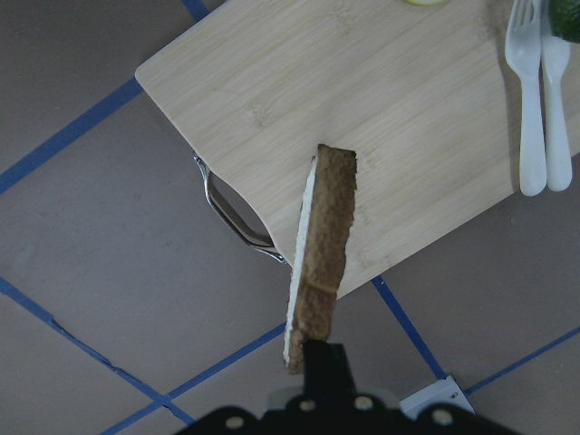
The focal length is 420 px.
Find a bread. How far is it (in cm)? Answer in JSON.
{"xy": [327, 215], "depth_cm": 15.6}
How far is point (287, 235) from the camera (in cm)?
32.4
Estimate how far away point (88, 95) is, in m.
0.26
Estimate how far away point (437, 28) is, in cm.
26.8
